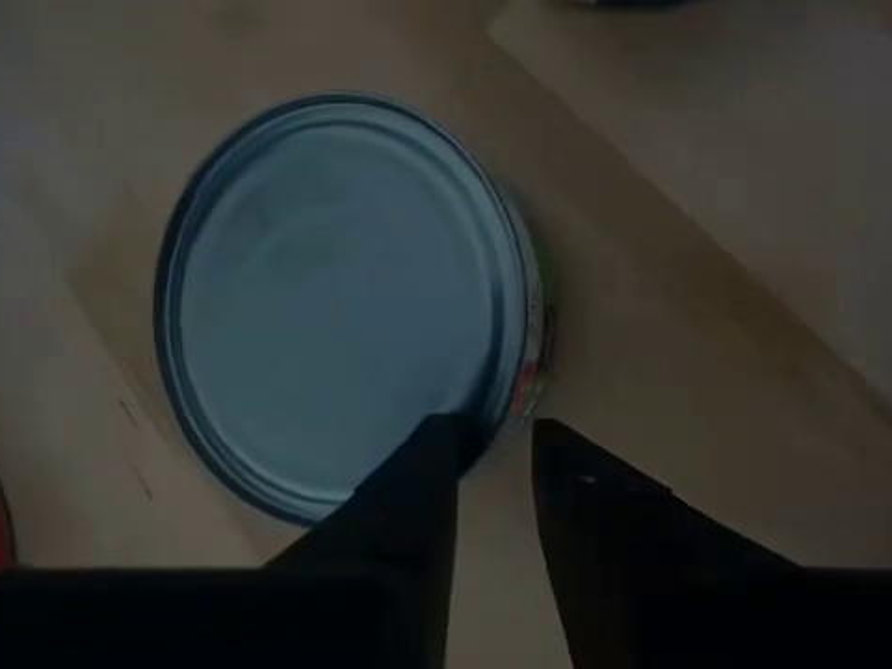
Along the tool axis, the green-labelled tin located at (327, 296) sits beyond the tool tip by 0.011 metres.
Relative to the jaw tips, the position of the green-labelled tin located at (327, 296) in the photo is higher.
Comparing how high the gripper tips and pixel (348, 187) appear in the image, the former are lower.
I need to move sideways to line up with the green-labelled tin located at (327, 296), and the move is 0.033 metres to the left.
